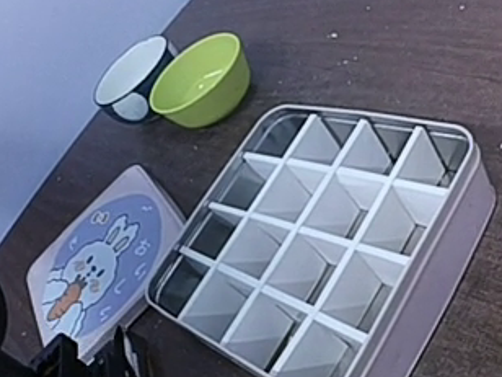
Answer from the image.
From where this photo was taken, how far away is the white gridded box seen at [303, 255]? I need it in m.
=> 0.346 m
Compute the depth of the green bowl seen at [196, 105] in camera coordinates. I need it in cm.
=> 51.9 cm
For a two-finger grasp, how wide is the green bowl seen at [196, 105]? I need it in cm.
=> 10.1 cm
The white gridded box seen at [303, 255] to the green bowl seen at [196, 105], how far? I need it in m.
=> 0.232 m
